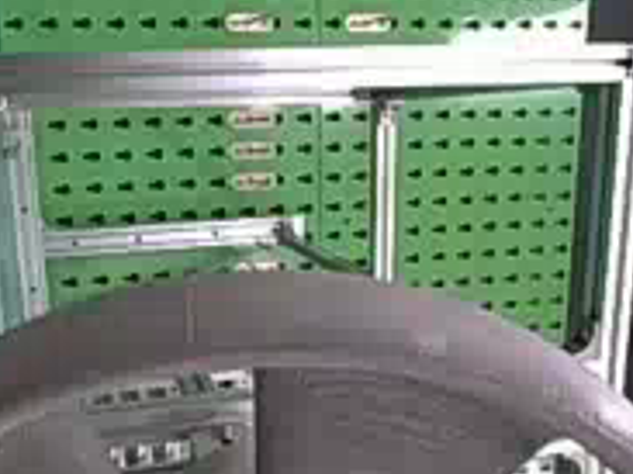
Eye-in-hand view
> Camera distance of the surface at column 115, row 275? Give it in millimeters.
1206
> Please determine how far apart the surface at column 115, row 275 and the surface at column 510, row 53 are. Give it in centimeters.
90.0
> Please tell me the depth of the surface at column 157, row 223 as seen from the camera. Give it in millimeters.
1214
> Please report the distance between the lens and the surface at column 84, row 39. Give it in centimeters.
114.8
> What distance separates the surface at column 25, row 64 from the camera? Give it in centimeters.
35.6
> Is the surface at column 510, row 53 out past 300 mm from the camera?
yep
